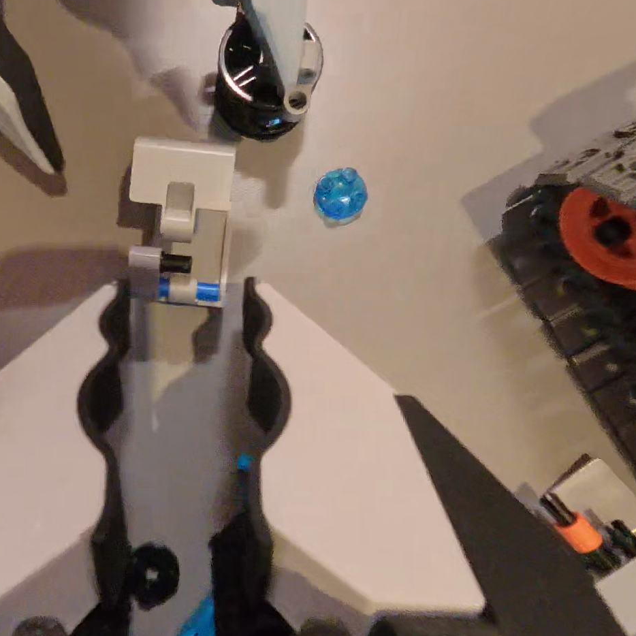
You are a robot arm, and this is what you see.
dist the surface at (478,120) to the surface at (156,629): 18.7 cm
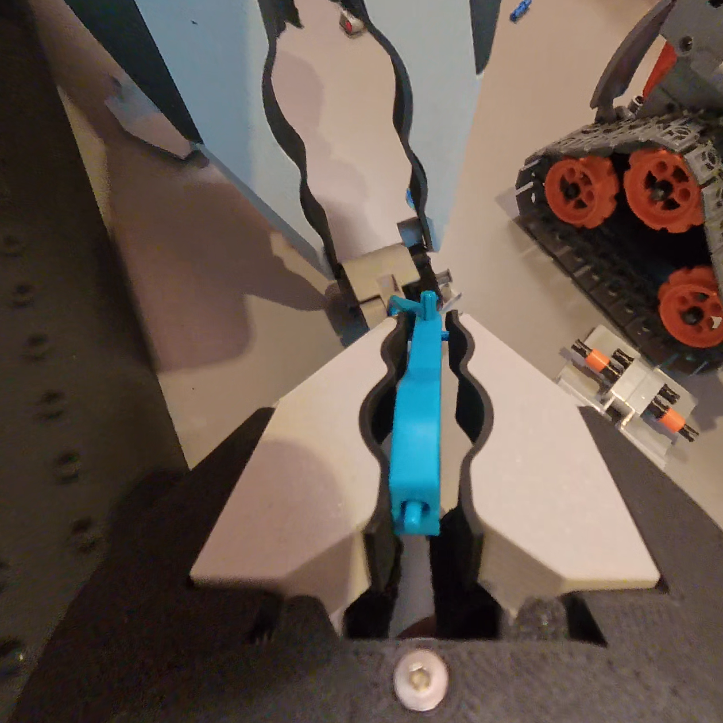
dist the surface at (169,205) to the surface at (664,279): 24.0 cm
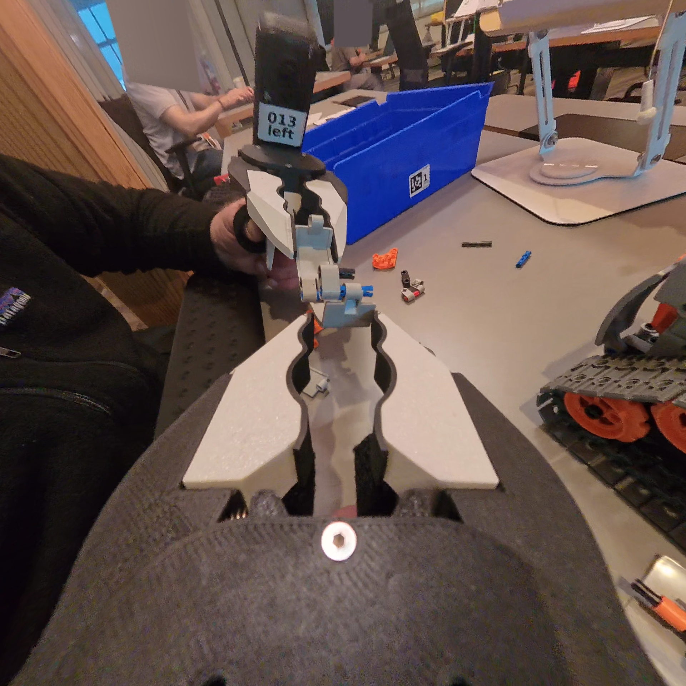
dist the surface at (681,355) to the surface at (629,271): 16.4 cm
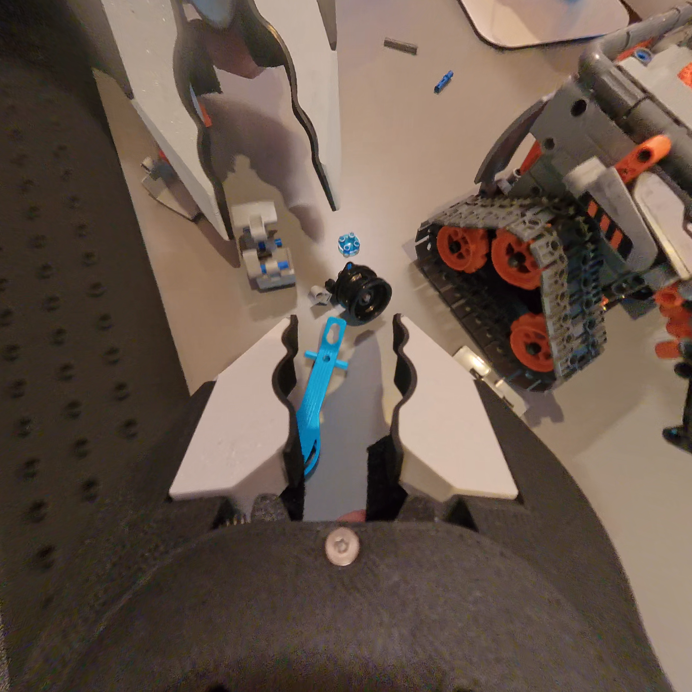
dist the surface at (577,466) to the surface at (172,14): 30.5 cm
